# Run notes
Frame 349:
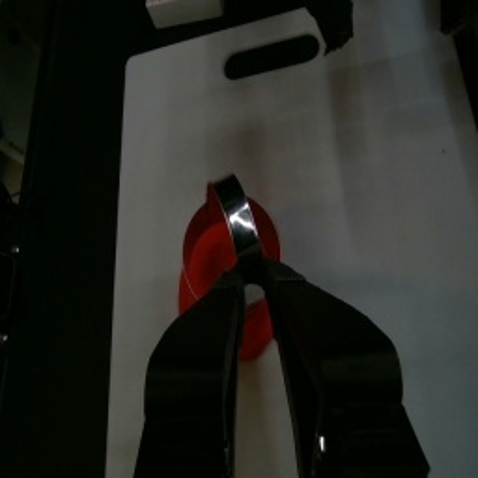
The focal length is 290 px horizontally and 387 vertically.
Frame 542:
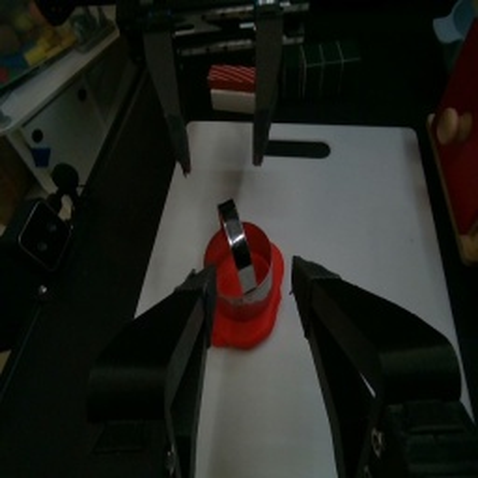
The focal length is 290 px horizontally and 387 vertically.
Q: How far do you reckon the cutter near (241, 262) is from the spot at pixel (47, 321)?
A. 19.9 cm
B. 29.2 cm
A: A
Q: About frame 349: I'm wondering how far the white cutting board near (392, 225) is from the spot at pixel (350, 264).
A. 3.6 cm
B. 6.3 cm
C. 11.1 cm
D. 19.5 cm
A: A
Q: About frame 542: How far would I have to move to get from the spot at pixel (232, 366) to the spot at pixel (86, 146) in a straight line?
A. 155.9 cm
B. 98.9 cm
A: B
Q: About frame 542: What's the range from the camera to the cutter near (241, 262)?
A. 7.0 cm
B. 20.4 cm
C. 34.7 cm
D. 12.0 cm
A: B
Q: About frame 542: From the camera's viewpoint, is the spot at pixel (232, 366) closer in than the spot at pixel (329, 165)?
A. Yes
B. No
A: A
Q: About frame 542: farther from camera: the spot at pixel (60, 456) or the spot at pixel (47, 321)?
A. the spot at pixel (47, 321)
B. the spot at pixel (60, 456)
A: A
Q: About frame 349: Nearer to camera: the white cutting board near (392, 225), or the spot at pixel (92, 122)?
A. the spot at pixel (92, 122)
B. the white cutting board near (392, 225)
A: B
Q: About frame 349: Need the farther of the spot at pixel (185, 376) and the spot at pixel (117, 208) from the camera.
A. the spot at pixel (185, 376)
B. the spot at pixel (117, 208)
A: B
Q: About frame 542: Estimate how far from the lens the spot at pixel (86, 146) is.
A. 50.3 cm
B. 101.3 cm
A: B
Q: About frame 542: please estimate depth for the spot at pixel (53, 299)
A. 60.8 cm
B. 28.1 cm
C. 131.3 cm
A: B
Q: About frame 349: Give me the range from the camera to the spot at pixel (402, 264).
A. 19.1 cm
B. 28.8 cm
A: A
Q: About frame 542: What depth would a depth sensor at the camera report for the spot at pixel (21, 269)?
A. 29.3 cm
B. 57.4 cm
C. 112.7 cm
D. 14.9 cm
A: A
